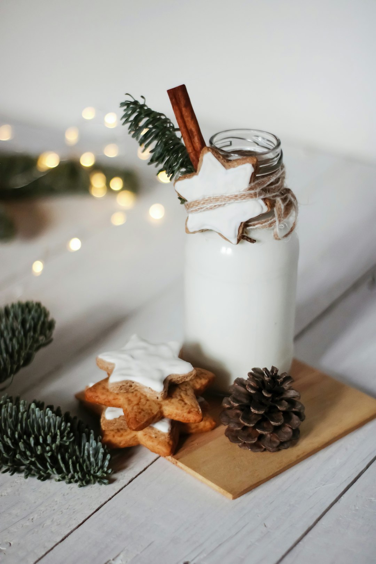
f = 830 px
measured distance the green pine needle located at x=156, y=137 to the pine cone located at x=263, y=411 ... 0.179 m
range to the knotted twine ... 0.491 m
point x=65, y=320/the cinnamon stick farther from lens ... point x=65, y=320
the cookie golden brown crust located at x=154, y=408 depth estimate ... 0.486 m
